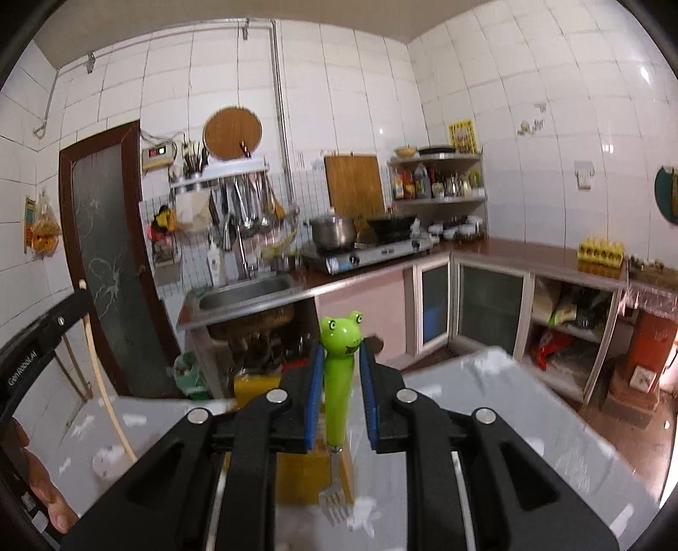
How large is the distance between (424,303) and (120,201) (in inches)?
76.89

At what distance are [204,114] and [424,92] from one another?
1.868m

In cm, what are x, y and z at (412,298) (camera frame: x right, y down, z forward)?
(42.0, 11.4, 145.9)

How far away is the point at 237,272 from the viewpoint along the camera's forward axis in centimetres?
150.1

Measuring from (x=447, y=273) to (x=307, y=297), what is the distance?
3.048ft

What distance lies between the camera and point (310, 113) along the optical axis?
60.13 inches

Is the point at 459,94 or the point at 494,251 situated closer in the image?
the point at 494,251

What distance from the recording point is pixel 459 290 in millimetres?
1531

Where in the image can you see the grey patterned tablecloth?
(501, 407)

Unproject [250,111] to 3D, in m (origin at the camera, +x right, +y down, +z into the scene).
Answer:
(-0.559, -1.045, 1.327)

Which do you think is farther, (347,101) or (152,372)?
(347,101)

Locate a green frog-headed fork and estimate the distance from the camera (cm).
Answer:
[337,395], 11.0 cm

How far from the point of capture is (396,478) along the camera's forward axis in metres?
0.271

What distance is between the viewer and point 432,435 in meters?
0.057

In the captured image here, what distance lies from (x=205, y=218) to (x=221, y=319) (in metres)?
0.639

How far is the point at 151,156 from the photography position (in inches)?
42.87

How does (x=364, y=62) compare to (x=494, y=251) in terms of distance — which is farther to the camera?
(x=364, y=62)

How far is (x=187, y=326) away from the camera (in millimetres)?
895

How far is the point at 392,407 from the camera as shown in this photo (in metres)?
0.075
